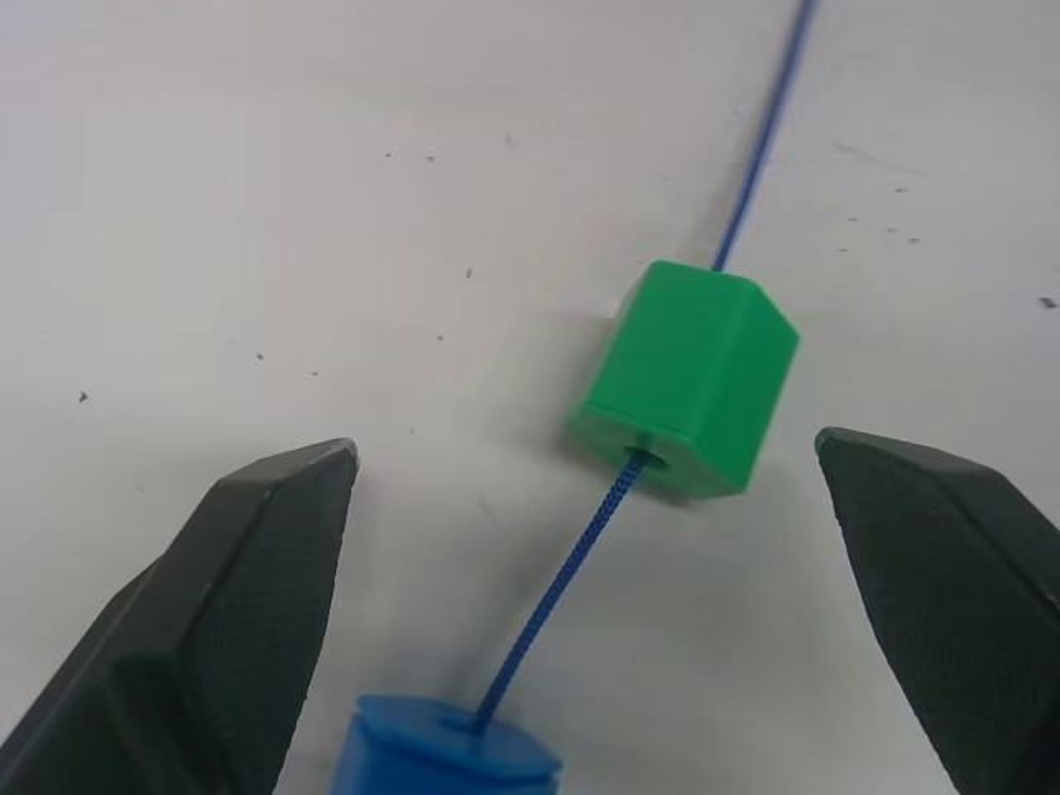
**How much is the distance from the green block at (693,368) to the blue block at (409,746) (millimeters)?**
63 mm.

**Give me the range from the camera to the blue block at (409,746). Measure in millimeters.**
83 mm.

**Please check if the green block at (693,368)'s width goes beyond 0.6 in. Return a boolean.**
True

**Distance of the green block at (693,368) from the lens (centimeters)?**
9.3 cm.

